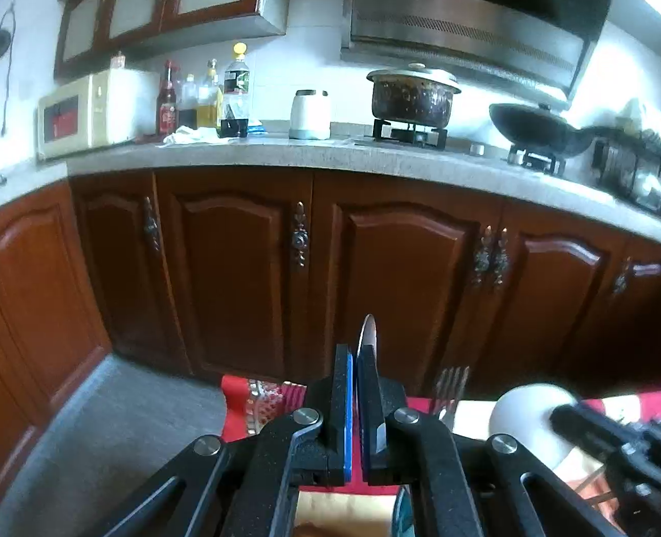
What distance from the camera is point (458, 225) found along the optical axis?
616mm

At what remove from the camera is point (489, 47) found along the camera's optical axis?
2.564 feet

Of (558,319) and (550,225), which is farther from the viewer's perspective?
(558,319)

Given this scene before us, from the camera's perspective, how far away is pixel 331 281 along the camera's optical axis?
715 mm

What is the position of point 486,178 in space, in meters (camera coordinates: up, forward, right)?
(0.177, 0.540, 0.300)

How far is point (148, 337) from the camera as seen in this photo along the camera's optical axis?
917mm

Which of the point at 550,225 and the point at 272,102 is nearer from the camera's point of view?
the point at 550,225

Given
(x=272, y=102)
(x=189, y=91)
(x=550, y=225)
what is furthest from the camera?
(x=272, y=102)

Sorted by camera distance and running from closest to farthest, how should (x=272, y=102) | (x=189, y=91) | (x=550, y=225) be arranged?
(x=550, y=225)
(x=189, y=91)
(x=272, y=102)

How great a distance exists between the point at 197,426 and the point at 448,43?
1.510m

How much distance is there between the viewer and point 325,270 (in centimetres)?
70.5

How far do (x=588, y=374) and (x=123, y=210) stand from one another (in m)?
1.470

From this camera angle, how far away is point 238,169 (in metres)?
0.629

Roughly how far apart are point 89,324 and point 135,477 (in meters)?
0.550

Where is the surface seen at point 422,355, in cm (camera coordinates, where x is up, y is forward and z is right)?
(-22.7, 77.5, 23.9)

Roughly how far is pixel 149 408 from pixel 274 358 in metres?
0.522

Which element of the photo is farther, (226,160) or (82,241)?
(82,241)

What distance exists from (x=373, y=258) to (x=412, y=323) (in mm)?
197

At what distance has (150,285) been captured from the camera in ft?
2.652

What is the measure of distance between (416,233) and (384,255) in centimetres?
8.3

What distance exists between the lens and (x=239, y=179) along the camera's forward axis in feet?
2.096

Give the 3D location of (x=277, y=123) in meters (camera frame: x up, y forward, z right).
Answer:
(0.531, 1.059, -0.201)

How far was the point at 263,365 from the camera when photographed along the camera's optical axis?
2.887 feet
